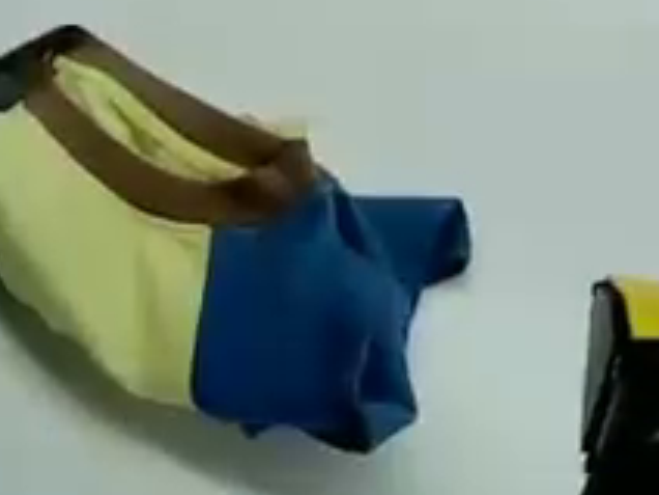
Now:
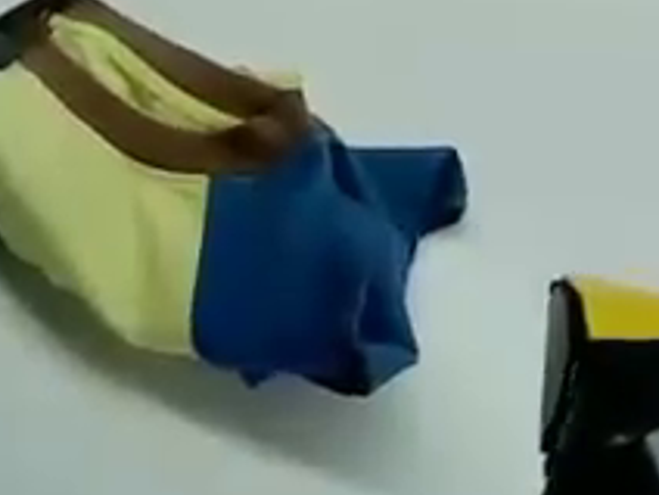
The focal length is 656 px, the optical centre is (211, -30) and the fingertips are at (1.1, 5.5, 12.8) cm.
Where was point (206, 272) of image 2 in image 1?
[208, 324]
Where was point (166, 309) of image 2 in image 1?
[166, 360]
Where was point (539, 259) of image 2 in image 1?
[543, 310]
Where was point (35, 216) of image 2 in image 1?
[35, 261]
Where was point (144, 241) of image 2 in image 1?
[144, 290]
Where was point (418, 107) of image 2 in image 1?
[421, 150]
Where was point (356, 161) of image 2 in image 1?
[360, 212]
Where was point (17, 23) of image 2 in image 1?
[20, 63]
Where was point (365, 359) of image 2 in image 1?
[365, 418]
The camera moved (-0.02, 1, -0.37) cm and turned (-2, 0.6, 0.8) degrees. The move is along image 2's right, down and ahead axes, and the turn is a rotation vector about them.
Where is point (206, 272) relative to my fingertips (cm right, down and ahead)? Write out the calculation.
Same point in image 1: (208, 324)
Lens distortion: too large to triangulate
Estimated depth ≈ 19.6 cm
Right of the camera ≈ -0.2 cm
Down from the camera ≈ 9.8 cm
Offset = (right, down, depth) − fingertips = (-0.2, 9.8, 19.6) − (1.1, 5.5, 12.8) = (-1.3, 4.3, 6.8) cm
Is that point where the fingertips would close? no
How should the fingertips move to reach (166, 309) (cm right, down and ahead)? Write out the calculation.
Same point in image 1: (166, 360)
Lens distortion: too large to triangulate
Estimated depth ≈ 19.5 cm
Right of the camera ≈ -1.5 cm
Down from the camera ≈ 11.2 cm
Offset = (right, down, depth) − fingertips = (-1.5, 11.2, 19.5) − (1.1, 5.5, 12.8) = (-2.6, 5.7, 6.7) cm
Is that point where the fingertips would close? no
